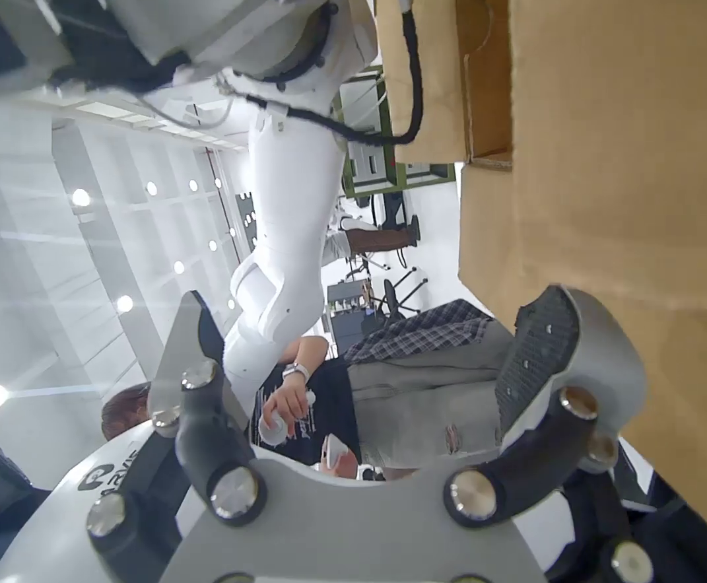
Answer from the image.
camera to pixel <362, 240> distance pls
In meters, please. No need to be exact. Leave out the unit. 3.1
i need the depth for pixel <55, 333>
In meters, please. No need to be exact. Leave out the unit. 3.9
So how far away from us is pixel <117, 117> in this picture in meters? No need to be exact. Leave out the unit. 4.8
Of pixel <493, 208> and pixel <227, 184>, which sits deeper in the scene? pixel <227, 184>
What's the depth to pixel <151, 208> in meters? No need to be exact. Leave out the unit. 5.2
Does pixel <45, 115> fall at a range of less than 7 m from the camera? Yes.
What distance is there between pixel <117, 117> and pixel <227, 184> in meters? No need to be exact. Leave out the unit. 2.2
